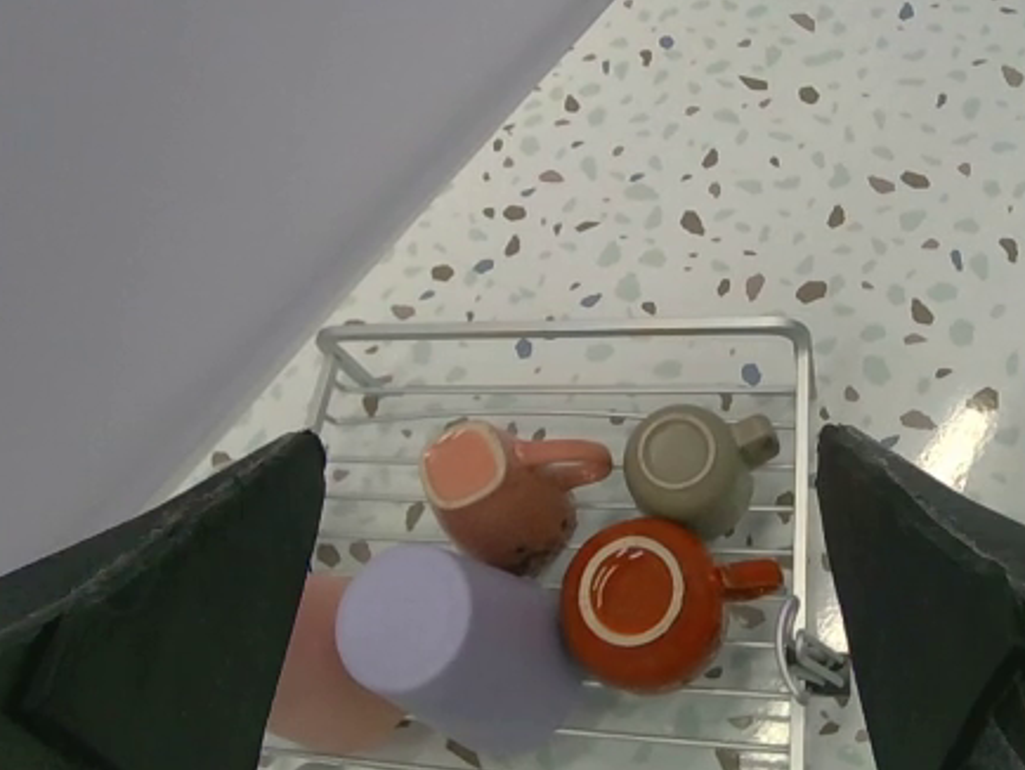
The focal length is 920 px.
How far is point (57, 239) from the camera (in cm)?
52.9
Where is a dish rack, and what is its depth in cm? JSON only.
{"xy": [693, 768], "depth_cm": 47.5}
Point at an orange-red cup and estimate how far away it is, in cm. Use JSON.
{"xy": [645, 589], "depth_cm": 42.7}
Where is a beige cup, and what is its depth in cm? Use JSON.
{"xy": [688, 461], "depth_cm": 46.0}
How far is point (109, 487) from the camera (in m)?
0.632
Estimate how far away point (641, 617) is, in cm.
42.1
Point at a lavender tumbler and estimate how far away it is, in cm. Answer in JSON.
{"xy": [447, 636], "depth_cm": 36.6}
